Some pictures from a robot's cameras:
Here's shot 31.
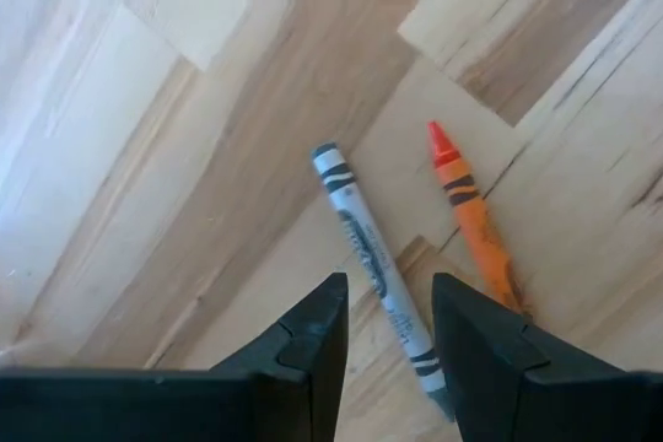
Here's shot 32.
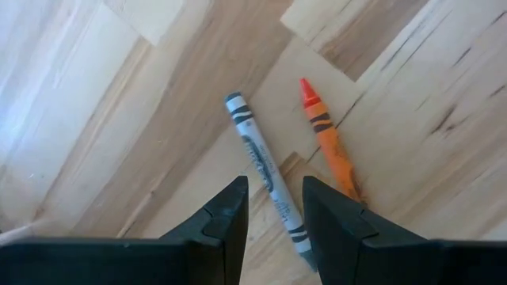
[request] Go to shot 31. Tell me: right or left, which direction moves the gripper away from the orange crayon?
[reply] left
